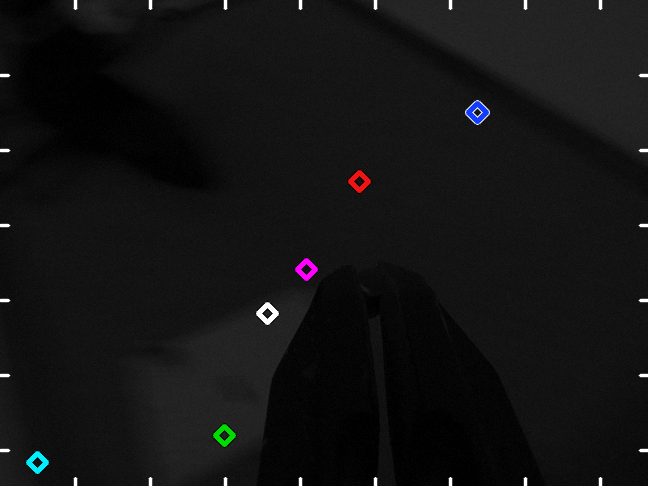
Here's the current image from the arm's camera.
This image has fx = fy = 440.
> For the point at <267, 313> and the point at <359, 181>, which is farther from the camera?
The point at <359, 181>.
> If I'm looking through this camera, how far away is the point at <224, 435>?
Roughly 6 in.
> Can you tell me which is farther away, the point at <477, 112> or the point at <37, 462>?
The point at <477, 112>.
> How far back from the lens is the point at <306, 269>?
Roughly 8 in.
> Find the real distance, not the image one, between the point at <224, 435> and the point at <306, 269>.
Roughly 3 in.
